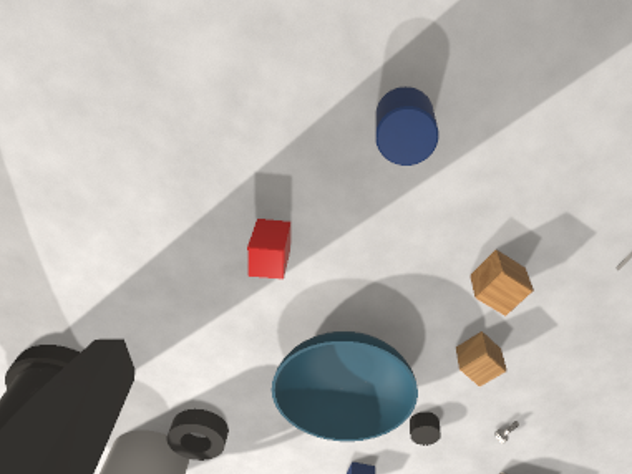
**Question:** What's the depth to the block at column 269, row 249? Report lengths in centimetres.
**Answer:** Close to 41.6 centimeters.

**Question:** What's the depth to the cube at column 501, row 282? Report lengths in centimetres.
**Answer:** Close to 42.3 centimeters.

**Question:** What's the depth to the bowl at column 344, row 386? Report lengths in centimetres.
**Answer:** Close to 54.2 centimeters.

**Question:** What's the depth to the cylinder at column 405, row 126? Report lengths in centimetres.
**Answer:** Close to 35.4 centimeters.

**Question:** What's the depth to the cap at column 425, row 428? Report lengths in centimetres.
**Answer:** Close to 54.5 centimeters.

